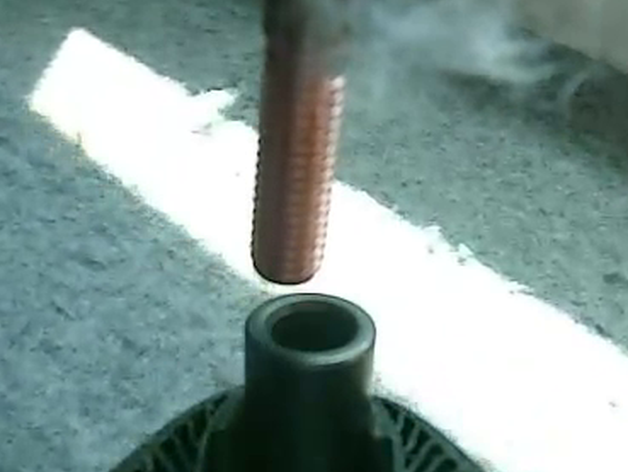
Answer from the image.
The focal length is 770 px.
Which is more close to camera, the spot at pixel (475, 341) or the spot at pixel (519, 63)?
The spot at pixel (475, 341).
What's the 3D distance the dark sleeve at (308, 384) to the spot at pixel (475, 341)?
~17.4 cm.
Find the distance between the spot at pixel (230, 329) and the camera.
~26.1 cm.
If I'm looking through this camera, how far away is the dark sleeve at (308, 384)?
~10.4 cm.
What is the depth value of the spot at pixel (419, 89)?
~39.8 cm.
